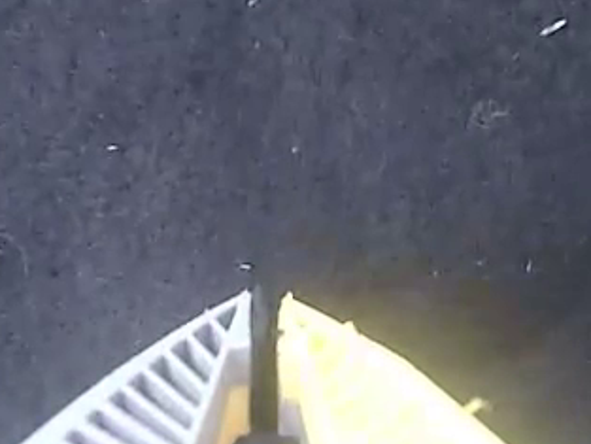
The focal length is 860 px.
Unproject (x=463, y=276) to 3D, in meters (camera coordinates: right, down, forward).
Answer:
(0.027, 0.009, 0.135)

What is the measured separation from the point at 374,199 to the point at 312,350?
3.4 cm

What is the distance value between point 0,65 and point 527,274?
0.305 feet

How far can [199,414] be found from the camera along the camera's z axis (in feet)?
0.334

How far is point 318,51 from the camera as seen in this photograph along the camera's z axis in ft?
0.457

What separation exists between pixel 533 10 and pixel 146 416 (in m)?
0.086

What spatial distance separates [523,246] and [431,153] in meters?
0.021

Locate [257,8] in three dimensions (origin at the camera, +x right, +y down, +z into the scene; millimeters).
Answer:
(-6, -35, 141)

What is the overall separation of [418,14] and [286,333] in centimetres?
5.7

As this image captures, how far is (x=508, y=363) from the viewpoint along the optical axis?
0.133m

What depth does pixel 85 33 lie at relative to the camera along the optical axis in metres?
0.143

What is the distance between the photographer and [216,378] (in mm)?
108

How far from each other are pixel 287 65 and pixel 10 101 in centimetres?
4.6

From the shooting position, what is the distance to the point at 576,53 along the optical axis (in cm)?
13.4

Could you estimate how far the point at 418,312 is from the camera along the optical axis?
13.5cm

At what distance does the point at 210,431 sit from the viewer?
10.3 cm

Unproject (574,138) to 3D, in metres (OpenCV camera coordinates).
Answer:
(0.044, -0.013, 0.134)

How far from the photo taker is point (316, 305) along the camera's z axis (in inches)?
5.43
